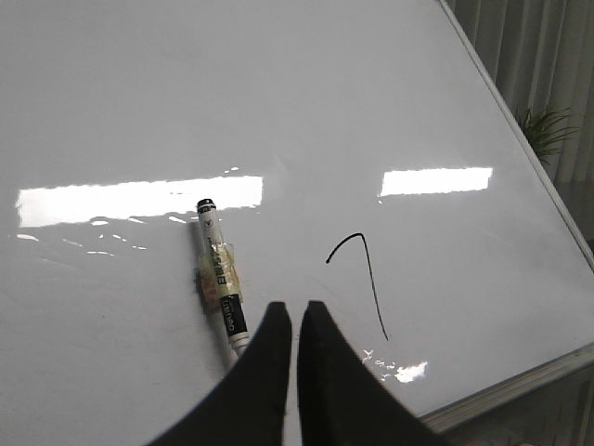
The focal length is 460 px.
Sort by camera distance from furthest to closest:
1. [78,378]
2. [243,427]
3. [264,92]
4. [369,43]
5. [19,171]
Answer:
[369,43]
[264,92]
[19,171]
[78,378]
[243,427]

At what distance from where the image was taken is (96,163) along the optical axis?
357mm

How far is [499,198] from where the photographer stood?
0.574m

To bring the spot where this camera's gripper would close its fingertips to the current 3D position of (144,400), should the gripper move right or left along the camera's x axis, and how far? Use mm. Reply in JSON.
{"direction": "left", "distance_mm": 99}

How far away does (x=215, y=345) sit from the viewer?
1.107 ft

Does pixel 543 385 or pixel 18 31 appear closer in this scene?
pixel 18 31

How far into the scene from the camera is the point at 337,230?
17.27 inches

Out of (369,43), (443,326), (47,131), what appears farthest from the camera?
(369,43)

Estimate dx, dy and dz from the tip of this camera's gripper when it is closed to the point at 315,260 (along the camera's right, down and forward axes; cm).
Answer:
(1.6, 1.8, 29.6)

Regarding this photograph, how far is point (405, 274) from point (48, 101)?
348 millimetres

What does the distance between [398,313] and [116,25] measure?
14.66 inches

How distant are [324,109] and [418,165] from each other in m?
0.129

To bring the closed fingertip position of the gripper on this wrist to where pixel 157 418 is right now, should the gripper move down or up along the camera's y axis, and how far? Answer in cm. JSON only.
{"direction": "down", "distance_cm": 10.5}

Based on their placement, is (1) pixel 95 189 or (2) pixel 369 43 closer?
(1) pixel 95 189

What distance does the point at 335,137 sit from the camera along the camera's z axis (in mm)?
497

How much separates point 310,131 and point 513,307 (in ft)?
0.946

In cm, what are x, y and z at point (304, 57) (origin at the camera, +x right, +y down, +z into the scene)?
(0.8, -17.1, 53.2)

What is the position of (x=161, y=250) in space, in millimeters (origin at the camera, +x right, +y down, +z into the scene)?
(-104, 35, 350)

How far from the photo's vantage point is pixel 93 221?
0.335m

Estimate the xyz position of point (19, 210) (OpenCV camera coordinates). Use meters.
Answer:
(-0.189, 0.004, 0.315)

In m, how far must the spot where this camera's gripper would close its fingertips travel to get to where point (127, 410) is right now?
0.228

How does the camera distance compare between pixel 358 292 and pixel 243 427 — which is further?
pixel 358 292

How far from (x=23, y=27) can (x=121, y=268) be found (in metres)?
0.223

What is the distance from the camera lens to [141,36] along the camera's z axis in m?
0.432

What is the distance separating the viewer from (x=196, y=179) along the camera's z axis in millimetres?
392

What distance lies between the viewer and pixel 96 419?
282 millimetres

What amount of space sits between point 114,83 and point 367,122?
0.897 feet
